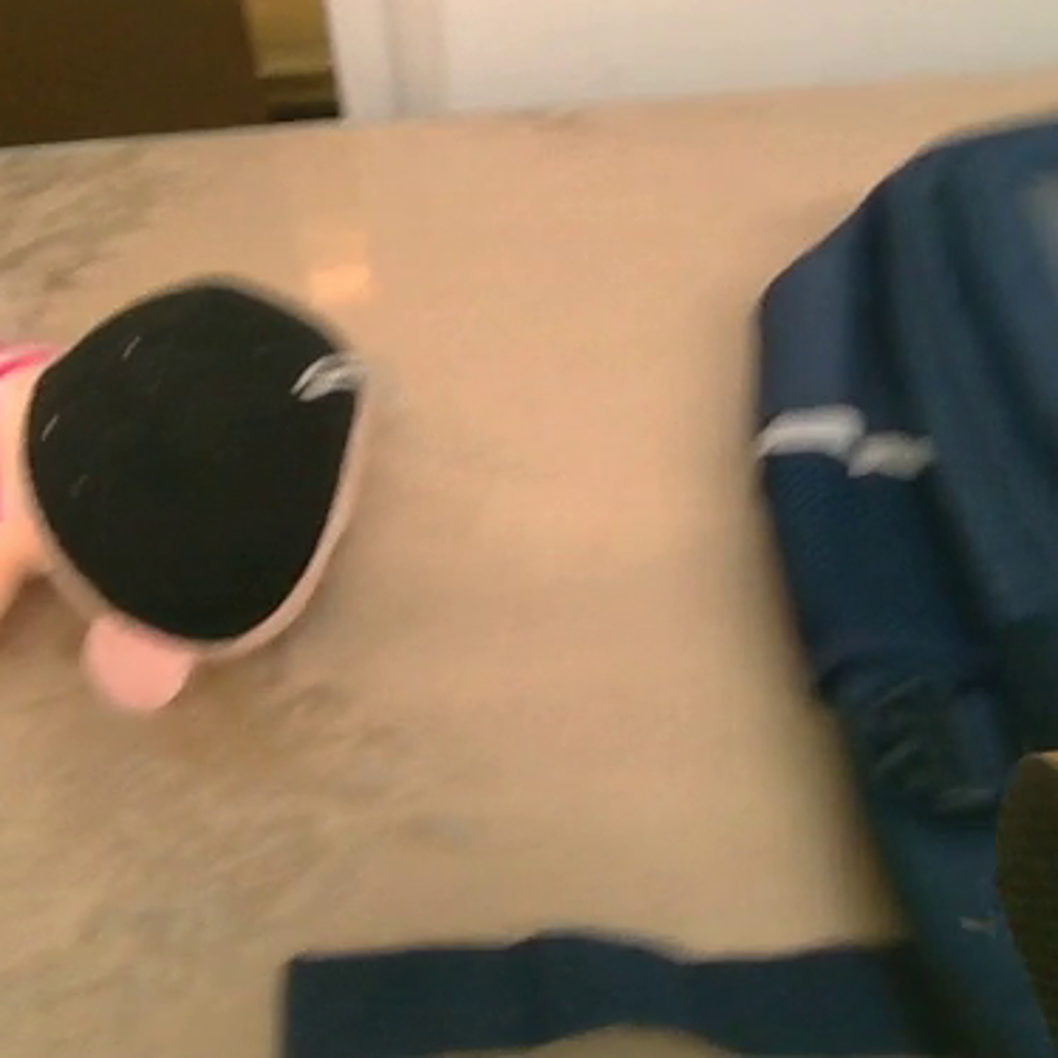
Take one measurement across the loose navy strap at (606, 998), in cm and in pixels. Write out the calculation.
Actual size: about 13.9 cm
Edges: (280, 1006), (919, 991)
Size in pixels = sqrt((919 - 280)^2 + (1006 - 991)^2) = 639 px
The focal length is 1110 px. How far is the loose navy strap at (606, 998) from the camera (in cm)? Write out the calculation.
Distance from the camera = focal length * actual size / size in pixels = 1110 * 13.9 / 639 = 24.1 cm
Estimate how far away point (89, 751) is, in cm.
30.6
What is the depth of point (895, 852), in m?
0.234
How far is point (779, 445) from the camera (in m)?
0.309
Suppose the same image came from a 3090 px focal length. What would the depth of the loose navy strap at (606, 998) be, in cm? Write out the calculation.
Distance from the camera = focal length * actual size / size in pixels = 3090 * 13.9 / 639 = 67.2 cm
